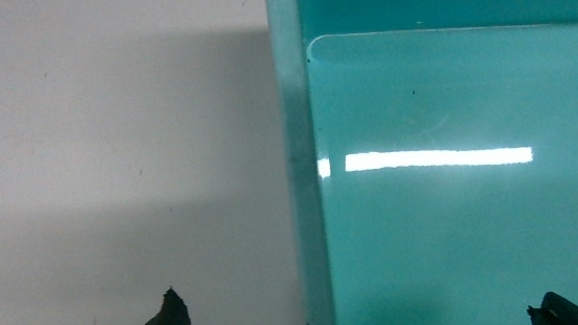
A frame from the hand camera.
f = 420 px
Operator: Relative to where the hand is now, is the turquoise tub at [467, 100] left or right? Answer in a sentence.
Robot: The side of the gripper that the turquoise tub at [467, 100] is on is the right.
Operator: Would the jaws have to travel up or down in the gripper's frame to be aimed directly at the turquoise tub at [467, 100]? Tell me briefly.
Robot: You'd move up.
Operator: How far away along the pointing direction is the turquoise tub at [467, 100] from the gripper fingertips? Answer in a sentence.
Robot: For the fingertips to be even with the turquoise tub at [467, 100], the arm must advance 0.09 m.
